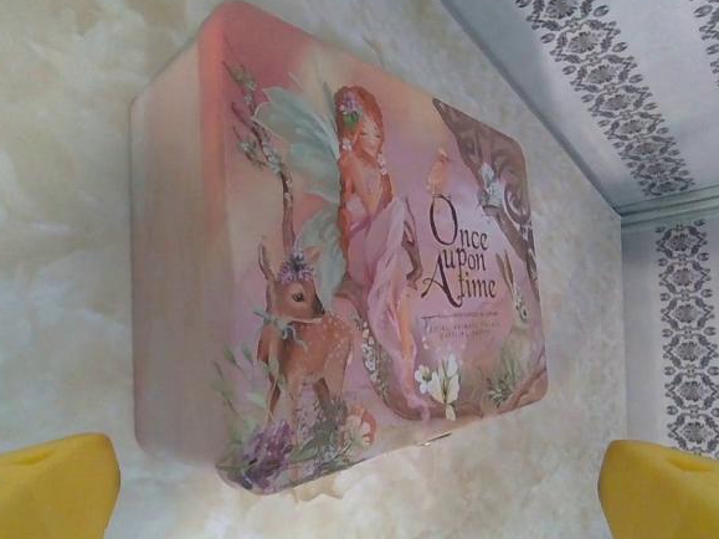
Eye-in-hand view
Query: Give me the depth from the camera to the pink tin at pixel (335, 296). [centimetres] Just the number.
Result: 19.6
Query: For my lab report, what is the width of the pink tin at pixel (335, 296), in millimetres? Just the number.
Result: 175
